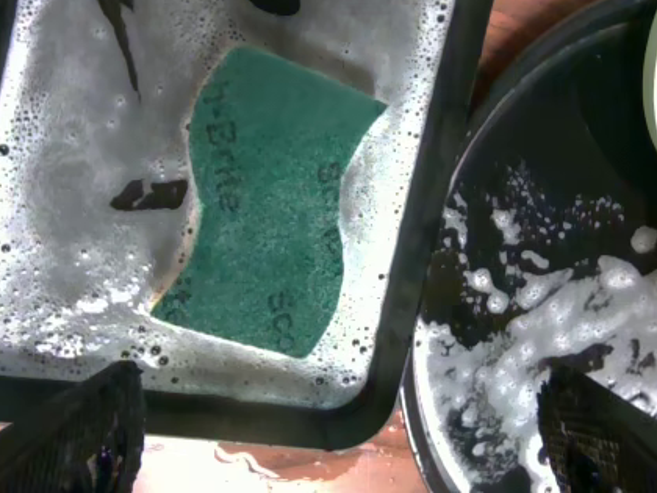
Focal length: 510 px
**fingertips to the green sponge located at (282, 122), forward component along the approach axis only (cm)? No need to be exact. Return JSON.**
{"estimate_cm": 13}

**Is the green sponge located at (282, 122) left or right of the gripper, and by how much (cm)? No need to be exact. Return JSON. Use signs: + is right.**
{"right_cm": -2}

